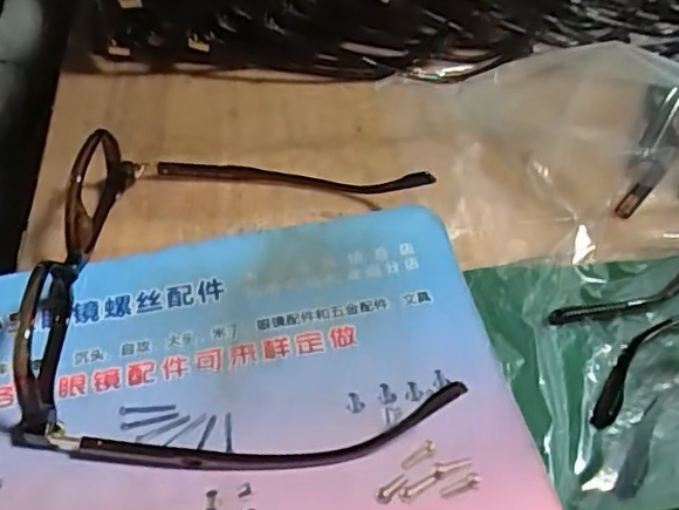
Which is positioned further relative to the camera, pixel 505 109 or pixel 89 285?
pixel 505 109

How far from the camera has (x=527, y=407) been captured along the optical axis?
0.852 ft

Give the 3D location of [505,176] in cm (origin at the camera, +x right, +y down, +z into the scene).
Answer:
(7.8, -3.7, 33.1)

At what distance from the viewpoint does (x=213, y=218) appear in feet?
1.06

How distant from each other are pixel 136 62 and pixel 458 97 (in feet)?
0.60

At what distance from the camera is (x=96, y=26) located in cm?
36.7

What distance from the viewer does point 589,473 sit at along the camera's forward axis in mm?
245

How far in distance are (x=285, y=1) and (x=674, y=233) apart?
0.23 m

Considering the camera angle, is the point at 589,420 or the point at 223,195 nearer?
the point at 589,420

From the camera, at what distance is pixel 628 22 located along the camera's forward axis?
375 mm

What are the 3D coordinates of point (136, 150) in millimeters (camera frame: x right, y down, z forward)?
(-104, -53, 349)

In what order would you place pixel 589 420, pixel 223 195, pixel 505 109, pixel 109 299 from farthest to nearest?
pixel 505 109 > pixel 223 195 > pixel 109 299 > pixel 589 420

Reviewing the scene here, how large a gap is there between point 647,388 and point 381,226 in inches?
4.79

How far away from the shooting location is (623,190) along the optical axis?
33.0 centimetres

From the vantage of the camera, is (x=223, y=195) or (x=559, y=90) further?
(x=559, y=90)

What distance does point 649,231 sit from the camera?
31.8 cm

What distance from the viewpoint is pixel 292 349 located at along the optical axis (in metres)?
0.27

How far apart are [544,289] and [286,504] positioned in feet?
0.44

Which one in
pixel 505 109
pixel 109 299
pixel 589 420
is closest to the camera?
pixel 589 420

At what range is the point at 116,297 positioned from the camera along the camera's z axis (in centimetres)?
28.8

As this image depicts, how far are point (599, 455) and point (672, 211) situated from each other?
0.442 ft

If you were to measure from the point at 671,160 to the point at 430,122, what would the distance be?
4.48 inches

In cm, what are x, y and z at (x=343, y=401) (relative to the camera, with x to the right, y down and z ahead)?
(0.1, 5.4, 26.0)
